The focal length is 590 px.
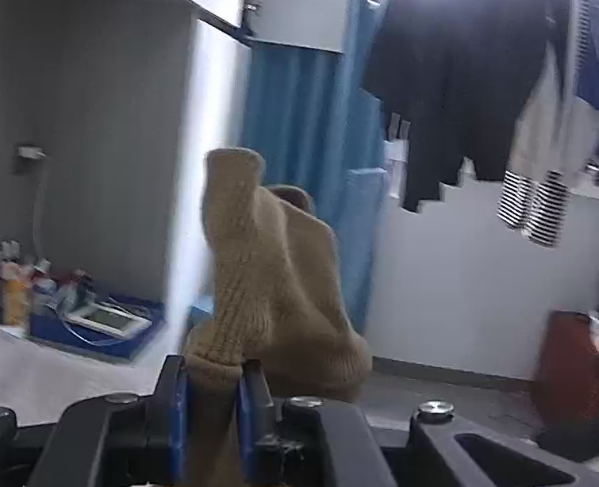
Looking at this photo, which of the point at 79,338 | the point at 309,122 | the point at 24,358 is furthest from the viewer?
the point at 309,122

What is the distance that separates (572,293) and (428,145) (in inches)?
54.23

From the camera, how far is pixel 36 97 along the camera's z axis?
154.4 cm

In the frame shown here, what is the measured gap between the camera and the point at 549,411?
2348 millimetres

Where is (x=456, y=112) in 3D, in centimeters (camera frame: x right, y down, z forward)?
(40.8, -33.2, 147.1)

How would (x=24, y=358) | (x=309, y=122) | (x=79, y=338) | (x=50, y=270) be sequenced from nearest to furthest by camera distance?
(x=24, y=358) < (x=79, y=338) < (x=50, y=270) < (x=309, y=122)

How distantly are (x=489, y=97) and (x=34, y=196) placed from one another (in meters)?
1.285

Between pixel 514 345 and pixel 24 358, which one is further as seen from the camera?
pixel 514 345

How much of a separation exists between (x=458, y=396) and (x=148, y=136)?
5.844 feet

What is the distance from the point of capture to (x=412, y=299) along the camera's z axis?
8.284ft

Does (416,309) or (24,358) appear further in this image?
(416,309)

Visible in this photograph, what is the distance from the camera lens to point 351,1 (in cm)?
219.0

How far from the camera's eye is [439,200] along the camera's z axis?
1567mm

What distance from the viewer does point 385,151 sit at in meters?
2.277

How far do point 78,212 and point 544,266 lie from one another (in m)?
1.898

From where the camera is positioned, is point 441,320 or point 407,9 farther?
point 441,320

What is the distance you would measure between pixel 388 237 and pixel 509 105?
3.660 feet

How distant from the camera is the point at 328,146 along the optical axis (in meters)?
2.354

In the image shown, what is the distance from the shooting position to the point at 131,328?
4.858 ft

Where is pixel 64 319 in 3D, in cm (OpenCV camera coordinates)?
(-60.2, 19.9, 144.9)

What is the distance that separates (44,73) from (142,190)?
1.476ft

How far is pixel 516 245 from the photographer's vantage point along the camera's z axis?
2428 mm

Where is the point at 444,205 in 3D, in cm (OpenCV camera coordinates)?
(60.7, -15.4, 243.4)
